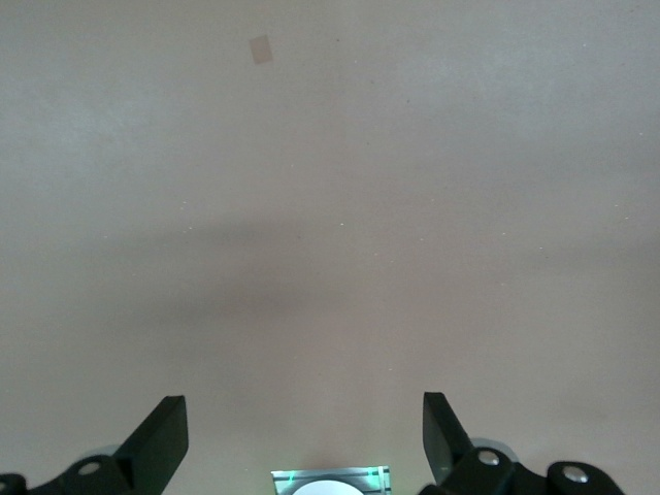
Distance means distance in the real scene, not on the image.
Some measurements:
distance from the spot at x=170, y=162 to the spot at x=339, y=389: 41.1cm
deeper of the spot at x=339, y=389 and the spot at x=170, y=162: the spot at x=339, y=389
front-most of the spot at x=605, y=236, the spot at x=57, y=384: the spot at x=605, y=236
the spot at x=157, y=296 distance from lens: 59.0cm
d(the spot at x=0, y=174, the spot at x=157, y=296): 26.9cm
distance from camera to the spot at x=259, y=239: 55.6cm
